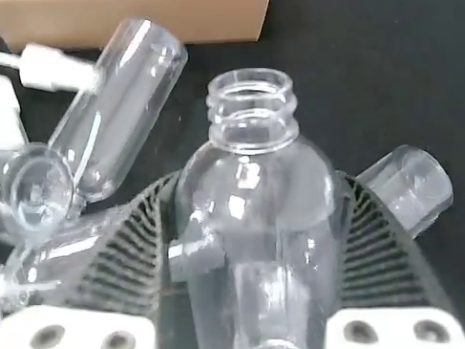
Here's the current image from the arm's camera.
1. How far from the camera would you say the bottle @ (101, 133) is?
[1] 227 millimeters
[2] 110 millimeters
[1]
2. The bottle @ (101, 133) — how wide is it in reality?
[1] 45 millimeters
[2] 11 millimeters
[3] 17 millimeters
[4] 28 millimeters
[1]
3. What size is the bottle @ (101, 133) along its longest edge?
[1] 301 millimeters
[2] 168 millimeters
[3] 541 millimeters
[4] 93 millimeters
[4]
